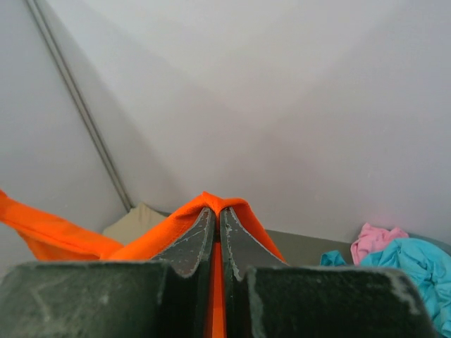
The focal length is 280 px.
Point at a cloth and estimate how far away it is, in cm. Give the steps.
Pixel: (373, 239)
Endpoints: (367, 223), (381, 249)
Size in the image = √((381 − 367)² + (249 − 223)²) = 30 px
Actual size ≈ 8.2 cm
Depth = focal length × actual size ÷ size in the image = 280 × 8.2 ÷ 30 = 76.5 cm
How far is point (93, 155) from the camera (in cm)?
103.0
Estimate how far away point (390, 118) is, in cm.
61.0
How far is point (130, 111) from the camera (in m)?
0.901
